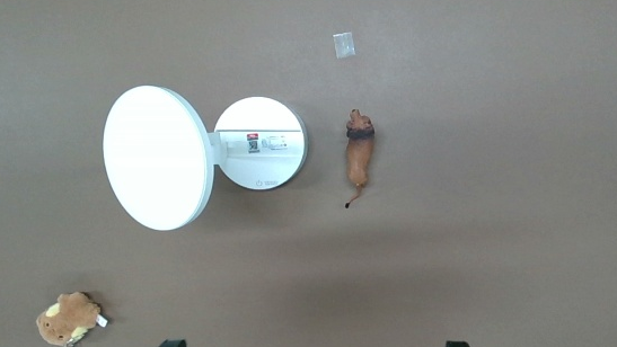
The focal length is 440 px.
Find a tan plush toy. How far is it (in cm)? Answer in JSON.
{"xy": [64, 322], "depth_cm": 60.0}
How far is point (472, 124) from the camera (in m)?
0.564
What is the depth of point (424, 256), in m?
0.591
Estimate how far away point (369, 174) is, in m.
0.580
